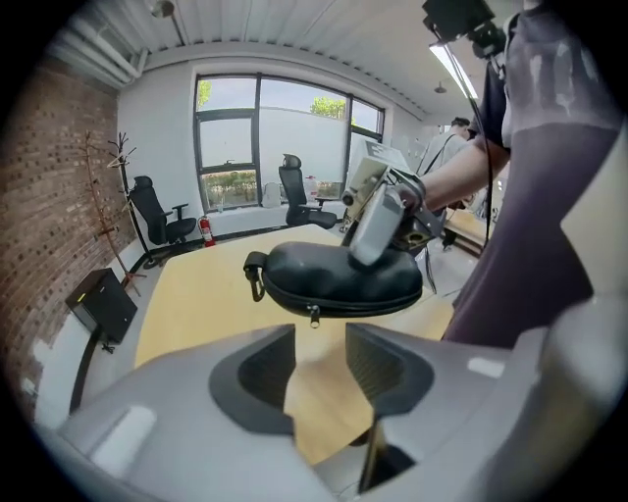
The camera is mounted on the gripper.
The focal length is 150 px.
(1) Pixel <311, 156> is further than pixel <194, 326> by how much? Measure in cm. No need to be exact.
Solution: That's about 212 centimeters.
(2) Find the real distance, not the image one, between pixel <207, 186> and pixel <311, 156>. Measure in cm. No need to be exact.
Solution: The distance is about 179 centimeters.
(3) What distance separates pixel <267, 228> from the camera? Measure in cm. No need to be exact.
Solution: 241 centimeters, roughly.
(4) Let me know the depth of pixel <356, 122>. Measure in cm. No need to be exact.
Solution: Maybe 233 centimeters.
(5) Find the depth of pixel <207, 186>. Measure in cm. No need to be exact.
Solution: Roughly 187 centimeters.
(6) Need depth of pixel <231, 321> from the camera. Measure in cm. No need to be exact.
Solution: Approximately 23 centimeters.
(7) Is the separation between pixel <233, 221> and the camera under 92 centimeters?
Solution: No.
